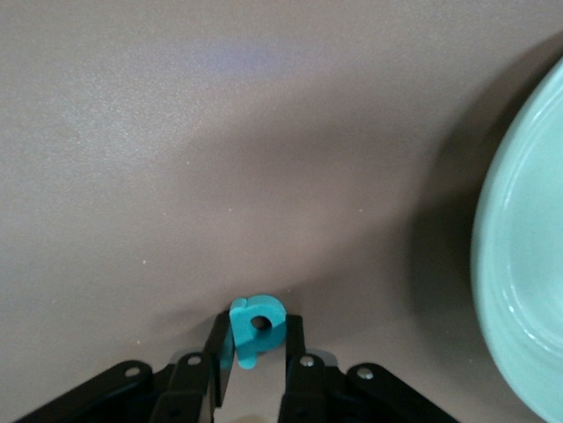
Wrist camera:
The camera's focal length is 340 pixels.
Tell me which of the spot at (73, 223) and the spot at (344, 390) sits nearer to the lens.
the spot at (344, 390)
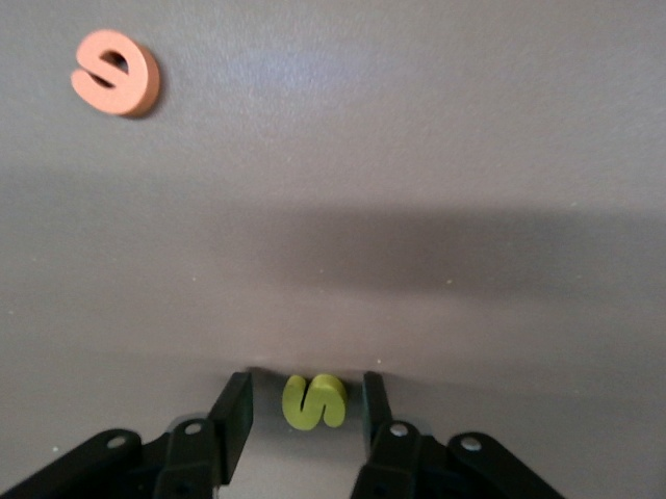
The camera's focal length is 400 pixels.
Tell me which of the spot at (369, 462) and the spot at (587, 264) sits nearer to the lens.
the spot at (369, 462)
